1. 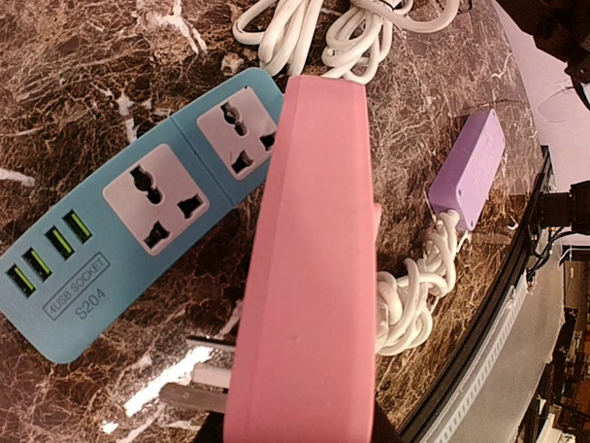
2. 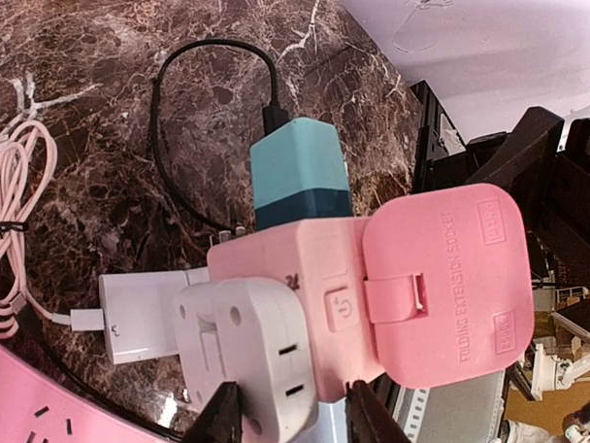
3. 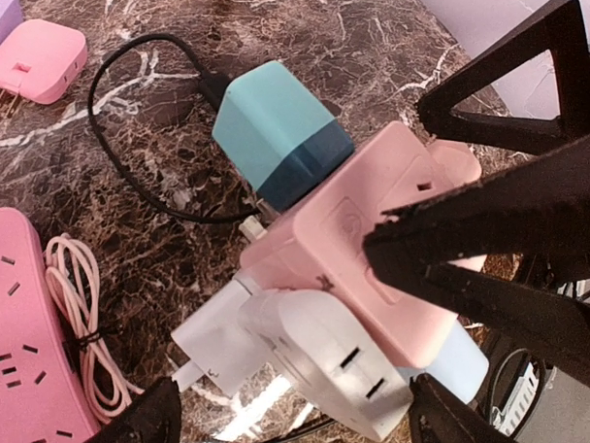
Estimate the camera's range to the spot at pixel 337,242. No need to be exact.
85 mm.
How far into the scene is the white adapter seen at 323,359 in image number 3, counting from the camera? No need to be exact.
75 mm.
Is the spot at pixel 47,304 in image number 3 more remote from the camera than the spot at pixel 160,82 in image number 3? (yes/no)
No.
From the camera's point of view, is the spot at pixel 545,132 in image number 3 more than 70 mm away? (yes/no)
Yes.
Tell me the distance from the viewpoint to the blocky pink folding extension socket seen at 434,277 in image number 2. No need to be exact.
98 mm.
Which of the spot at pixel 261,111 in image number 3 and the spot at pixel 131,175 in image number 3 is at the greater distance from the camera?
The spot at pixel 131,175 in image number 3.
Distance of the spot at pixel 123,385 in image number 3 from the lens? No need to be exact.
132 mm.
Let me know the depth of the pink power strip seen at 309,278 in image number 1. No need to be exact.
74 mm.
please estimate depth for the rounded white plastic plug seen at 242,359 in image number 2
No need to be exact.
88 mm.
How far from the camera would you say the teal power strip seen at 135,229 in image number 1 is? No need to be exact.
118 mm.
